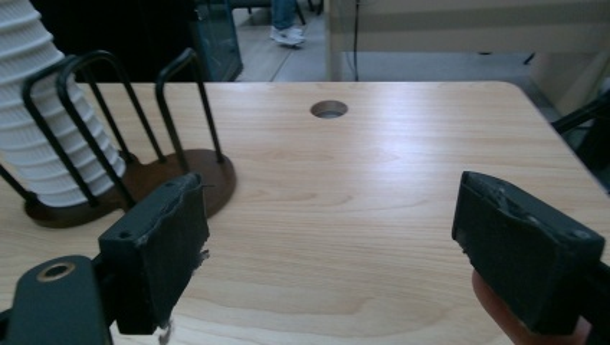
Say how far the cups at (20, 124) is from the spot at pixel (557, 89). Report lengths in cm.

205.1 centimeters

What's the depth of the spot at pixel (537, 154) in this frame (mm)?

311 millimeters

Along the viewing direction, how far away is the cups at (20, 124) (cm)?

23.2 centimeters

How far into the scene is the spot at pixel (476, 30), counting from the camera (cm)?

133.1 centimeters

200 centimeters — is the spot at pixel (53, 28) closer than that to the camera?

yes

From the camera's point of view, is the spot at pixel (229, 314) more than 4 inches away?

yes

